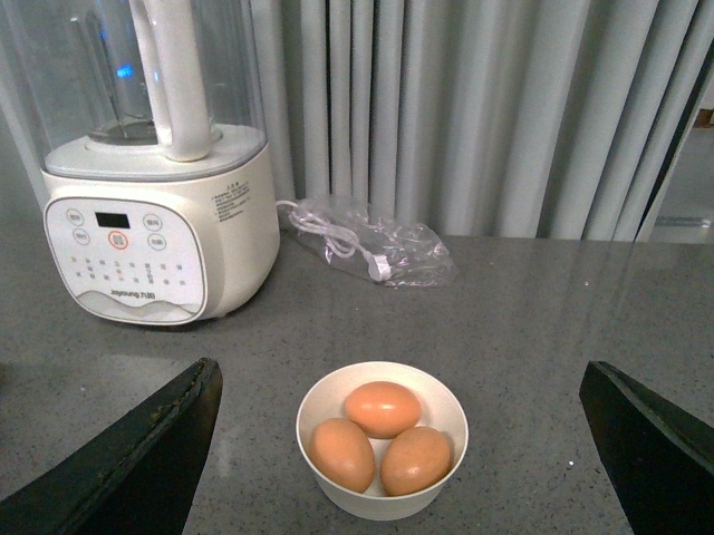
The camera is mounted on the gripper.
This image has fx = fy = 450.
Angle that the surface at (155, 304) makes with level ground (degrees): 89 deg
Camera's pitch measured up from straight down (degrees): 60 deg
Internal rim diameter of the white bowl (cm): 11.0 cm
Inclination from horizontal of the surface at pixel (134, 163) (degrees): 8 deg
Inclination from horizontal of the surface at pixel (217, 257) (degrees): 90 deg
